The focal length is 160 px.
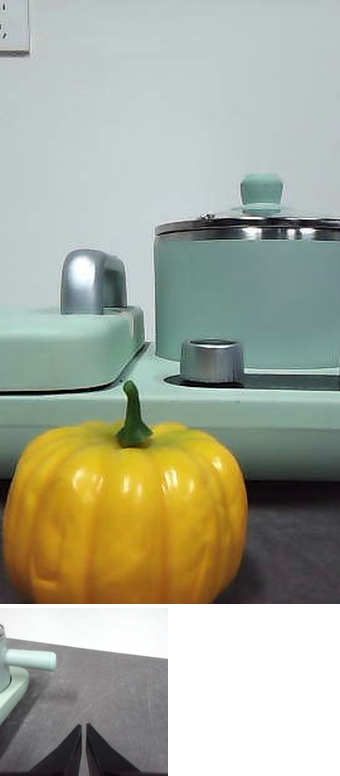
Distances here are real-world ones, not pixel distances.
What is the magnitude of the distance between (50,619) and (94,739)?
0.691 m

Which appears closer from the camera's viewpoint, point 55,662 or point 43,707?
point 55,662

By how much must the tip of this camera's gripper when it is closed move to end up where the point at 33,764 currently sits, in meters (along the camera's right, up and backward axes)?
(-0.074, -0.075, -0.105)

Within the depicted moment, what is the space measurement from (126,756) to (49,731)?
139mm

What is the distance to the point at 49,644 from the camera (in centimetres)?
70.5

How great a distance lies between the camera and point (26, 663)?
257 millimetres

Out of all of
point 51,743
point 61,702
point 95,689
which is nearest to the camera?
point 51,743

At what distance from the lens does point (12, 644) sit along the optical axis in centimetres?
65.6

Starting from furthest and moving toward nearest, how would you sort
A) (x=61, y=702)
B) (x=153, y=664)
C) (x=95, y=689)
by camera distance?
(x=153, y=664), (x=95, y=689), (x=61, y=702)

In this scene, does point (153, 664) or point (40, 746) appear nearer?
point (40, 746)

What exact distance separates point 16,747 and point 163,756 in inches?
9.43

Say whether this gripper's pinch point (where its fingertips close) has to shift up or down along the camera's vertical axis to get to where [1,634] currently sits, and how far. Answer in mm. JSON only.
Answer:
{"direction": "up", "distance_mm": 120}

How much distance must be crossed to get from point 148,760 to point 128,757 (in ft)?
0.103

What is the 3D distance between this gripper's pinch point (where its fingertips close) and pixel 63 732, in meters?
0.172

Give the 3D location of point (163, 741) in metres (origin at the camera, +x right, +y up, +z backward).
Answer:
(0.146, -0.091, -0.294)

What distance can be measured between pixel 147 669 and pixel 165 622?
22.1cm

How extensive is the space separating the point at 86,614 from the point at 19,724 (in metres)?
0.543

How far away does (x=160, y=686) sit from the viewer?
47.8cm

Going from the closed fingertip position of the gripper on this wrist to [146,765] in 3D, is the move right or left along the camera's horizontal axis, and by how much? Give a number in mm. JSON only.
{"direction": "right", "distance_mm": 97}

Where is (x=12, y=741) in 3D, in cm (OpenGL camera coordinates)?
(-11.5, -8.0, -25.6)

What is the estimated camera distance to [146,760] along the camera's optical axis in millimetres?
255

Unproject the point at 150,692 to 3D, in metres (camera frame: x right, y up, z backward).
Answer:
(0.185, -0.002, -0.440)

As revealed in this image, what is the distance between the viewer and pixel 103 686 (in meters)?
0.443

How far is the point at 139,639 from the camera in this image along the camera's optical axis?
68.1 centimetres

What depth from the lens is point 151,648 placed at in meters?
0.697

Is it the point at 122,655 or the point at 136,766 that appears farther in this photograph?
the point at 122,655

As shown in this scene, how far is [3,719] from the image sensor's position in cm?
25.6
